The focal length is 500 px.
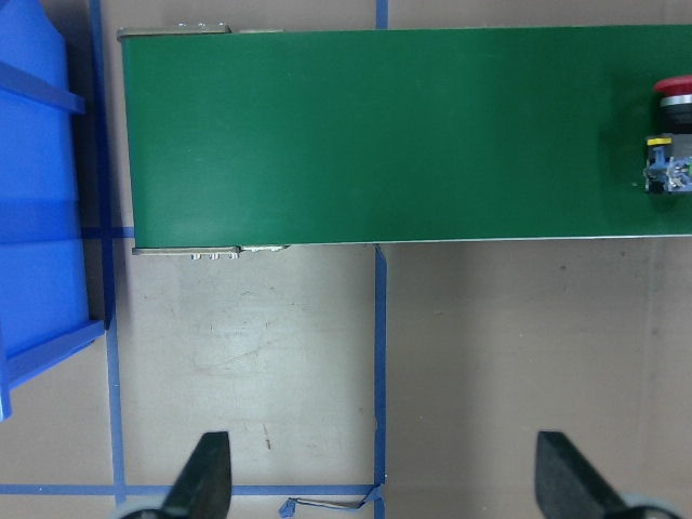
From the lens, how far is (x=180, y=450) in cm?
46.1

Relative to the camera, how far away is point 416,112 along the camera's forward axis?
363 millimetres

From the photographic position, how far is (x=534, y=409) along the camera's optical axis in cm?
45.7

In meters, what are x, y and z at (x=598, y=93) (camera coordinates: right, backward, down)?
(0.181, -0.363, -0.122)

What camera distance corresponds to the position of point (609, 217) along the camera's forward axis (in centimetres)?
37.0

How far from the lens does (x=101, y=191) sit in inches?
17.12

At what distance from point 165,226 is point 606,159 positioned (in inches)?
12.85

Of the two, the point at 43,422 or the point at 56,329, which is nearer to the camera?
the point at 56,329

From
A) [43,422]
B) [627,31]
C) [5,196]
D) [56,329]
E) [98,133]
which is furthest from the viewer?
[43,422]

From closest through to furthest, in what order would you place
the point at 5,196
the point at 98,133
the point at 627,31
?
the point at 5,196
the point at 627,31
the point at 98,133

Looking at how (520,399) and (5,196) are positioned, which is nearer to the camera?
(5,196)

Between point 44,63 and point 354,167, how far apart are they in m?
0.250

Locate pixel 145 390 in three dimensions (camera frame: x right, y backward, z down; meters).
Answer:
(-0.185, -0.455, 0.117)

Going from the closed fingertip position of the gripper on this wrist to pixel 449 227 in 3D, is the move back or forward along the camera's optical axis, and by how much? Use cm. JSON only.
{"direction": "forward", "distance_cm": 20.8}

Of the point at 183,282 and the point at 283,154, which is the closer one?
the point at 283,154

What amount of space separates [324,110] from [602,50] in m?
0.205

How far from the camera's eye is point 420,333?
450 millimetres

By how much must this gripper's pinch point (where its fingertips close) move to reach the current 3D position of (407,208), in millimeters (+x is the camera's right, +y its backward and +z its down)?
(30, -207, -97)

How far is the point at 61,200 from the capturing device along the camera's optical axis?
404 mm

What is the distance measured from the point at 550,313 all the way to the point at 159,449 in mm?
377

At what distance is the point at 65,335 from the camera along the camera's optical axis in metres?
0.392

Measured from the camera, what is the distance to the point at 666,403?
0.457 m

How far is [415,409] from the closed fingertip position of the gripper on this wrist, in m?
0.311

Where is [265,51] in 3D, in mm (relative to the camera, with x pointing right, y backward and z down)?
(-59, -357, -150)

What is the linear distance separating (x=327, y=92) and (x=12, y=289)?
255mm

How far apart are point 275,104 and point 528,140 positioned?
18.5 cm

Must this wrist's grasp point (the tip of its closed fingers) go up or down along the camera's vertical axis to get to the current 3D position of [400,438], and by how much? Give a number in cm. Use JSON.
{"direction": "down", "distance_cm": 10.5}
